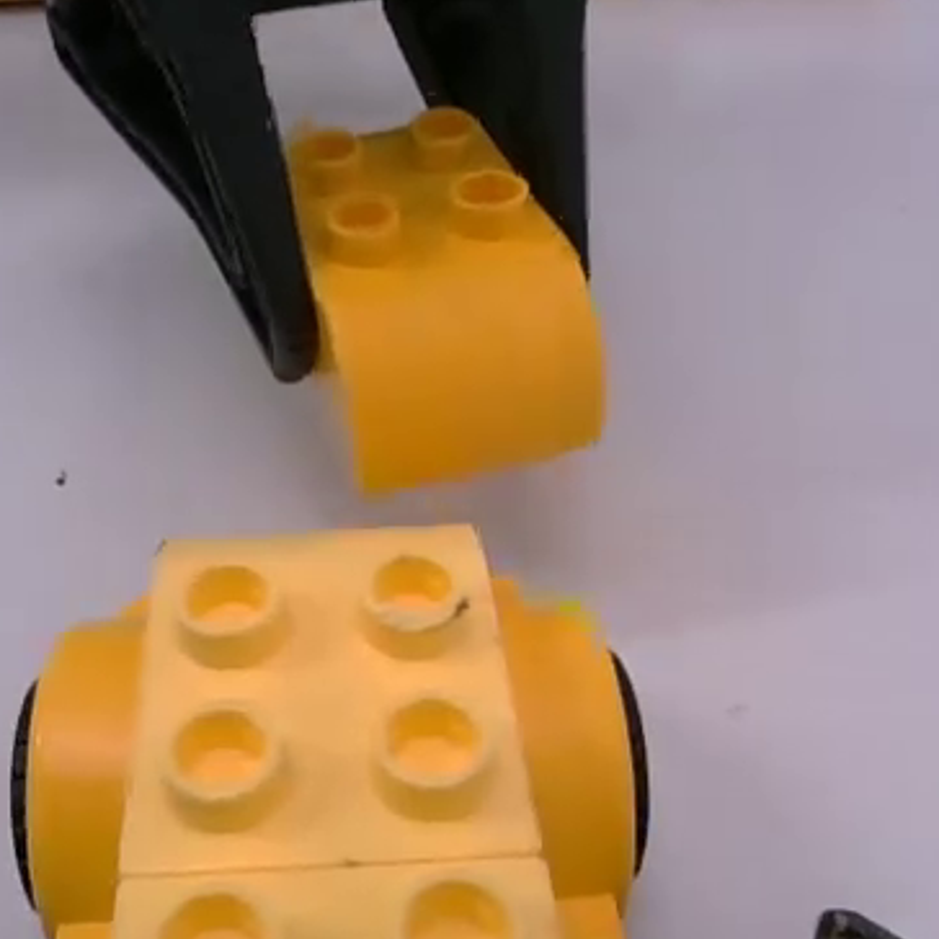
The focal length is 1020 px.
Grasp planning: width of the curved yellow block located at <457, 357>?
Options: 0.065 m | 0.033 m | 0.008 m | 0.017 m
0.033 m
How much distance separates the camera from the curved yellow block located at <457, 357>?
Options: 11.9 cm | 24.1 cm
11.9 cm
